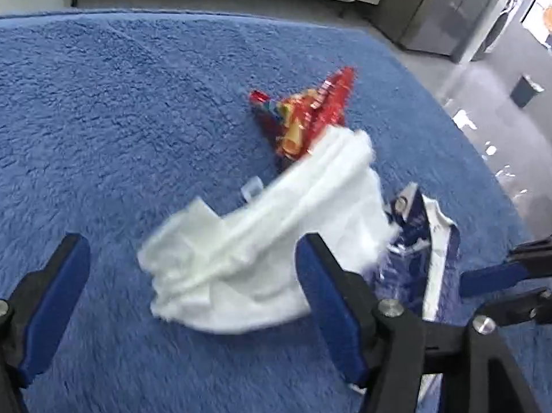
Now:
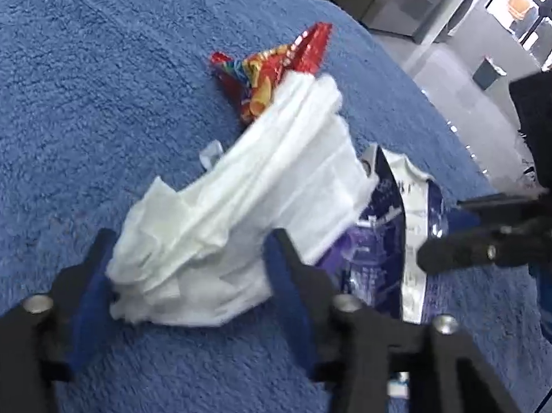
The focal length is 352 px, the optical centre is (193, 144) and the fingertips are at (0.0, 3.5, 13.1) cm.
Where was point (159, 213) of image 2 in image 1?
[196, 225]
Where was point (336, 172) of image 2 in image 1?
[362, 217]
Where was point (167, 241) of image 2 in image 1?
[201, 251]
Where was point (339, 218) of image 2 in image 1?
[361, 257]
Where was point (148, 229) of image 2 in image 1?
[185, 237]
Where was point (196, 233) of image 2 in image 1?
[227, 250]
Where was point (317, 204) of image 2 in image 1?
[342, 243]
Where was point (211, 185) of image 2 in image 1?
[248, 215]
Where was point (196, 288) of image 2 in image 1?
[225, 299]
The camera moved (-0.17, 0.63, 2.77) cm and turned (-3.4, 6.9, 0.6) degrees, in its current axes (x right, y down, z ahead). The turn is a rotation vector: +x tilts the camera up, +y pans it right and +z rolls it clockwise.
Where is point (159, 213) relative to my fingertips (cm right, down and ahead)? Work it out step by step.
Same point in image 1: (196, 225)
Lens distortion: small
Corrected for the turn = (196, 225) rotated by (3.4, -6.9, -0.6) degrees = (154, 204)
Parallax in y = 204 - 213 = -9 px, too small to triangulate
Depth by eye ≈ 11.6 cm
Right of the camera = (x - centre x) * depth / focal length = (159 - 193) * 11.6 / 352 = -1.1 cm
Down from the camera = (y - centre y) * depth / focal length = (213 - 144) * 11.6 / 352 = 2.3 cm
Offset = (right, down, depth) - fingertips = (-1.1, 2.3, 11.6) - (0.0, 3.5, 13.1) = (-1.1, -1.2, -1.5) cm
Would closing now pinch that exact spot? maybe
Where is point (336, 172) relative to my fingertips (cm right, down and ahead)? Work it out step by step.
Same point in image 1: (362, 217)
Lens distortion: too large to triangulate
Depth by eye ≈ 12.9 cm
Right of the camera ≈ 5.6 cm
Down from the camera ≈ 1.1 cm
Offset = (right, down, depth) - fingertips = (5.6, 1.1, 12.9) - (0.0, 3.5, 13.1) = (5.6, -2.4, -0.2) cm
Would closing now pinch that exact spot? no
